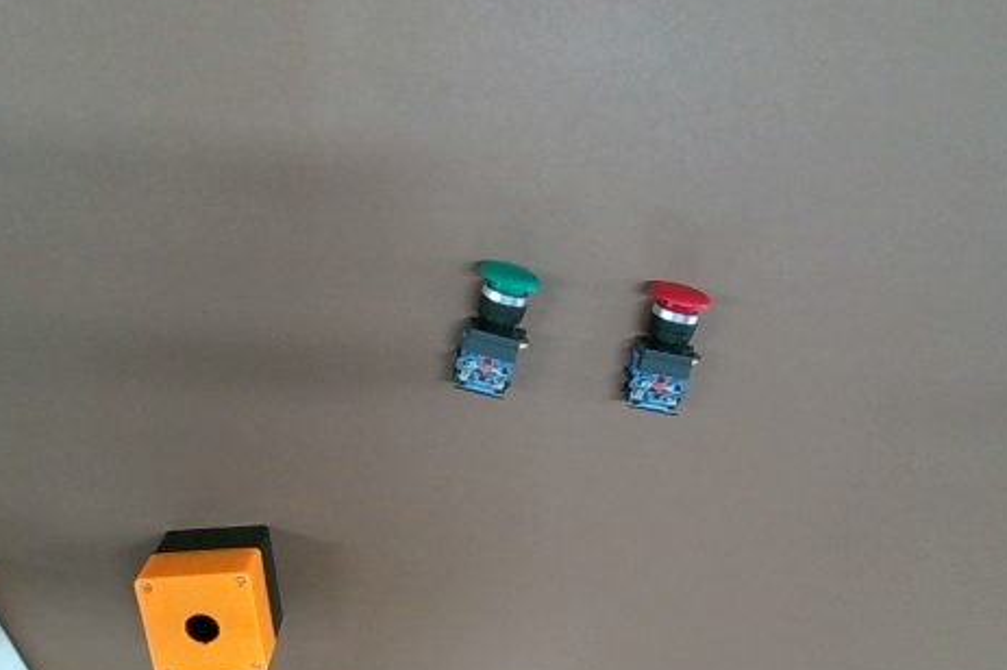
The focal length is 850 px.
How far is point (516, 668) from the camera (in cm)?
63.4
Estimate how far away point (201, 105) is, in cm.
48.2
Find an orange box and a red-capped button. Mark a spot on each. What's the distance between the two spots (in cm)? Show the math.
Orange box: pixel (209, 603), depth: about 52.9 cm
Red-capped button: pixel (684, 299), depth: about 51.7 cm
Gap across the image: about 35.2 cm
Depth gap = 52.9 - 51.7 = 1.2 cm
Total distance = sqrt(gap across the image^2 + depth gap^2) = sqrt(35.2^2 + 1.2^2) = 35.2 cm
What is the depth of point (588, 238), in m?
0.522
